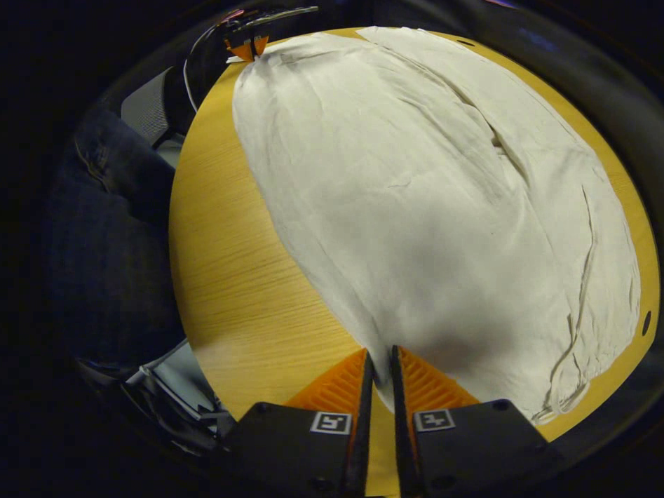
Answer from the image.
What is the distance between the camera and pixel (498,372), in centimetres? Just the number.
11.5

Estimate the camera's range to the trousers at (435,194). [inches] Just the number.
5.7

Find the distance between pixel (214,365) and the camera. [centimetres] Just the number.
14.9

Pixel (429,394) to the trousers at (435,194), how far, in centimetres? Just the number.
14.5

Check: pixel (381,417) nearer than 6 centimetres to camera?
Nope

